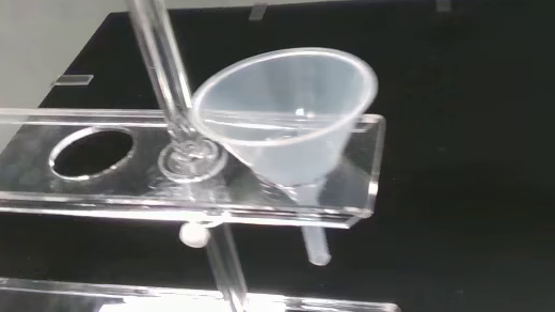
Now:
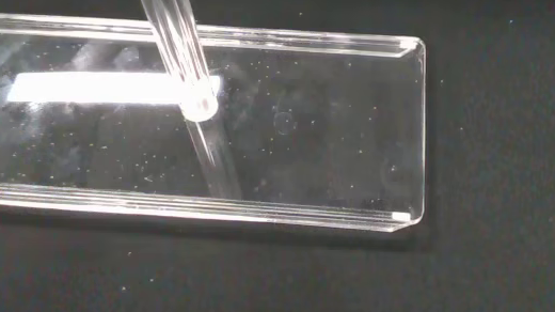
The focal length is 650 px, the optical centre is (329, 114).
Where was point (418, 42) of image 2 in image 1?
[396, 307]
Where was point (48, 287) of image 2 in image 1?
out of view
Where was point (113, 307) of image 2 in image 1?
out of view
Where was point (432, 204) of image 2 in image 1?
out of view
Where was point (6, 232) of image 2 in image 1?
out of view
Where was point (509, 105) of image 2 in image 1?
out of view
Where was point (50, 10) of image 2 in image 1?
[161, 283]
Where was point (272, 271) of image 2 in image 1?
out of view
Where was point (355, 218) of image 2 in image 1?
out of view
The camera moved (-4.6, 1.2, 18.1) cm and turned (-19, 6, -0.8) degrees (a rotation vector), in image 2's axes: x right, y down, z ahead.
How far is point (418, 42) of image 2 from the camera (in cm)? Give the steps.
In image 1: (396, 307)
Lens distortion: small
Corrected for the turn = (396, 307) rotated by (19, -6, 0.8) degrees = (325, 86)
Disparity in x = 325 - 418 = -93 px
Pixels from centre = 325 - 329 = -4 px
Depth = (focal length * move right - pixels from centre * move ahead) / disparity = (650 * (-4.6) - (-4) * 18.1) / (-93) = (-2990 - (-72.4)) / (-93) = -2917.6 / (-93) = 31.4 cm
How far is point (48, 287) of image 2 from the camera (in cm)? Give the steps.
In image 1: out of view, so can't triangulate
Estimated depth: about 24.8 cm
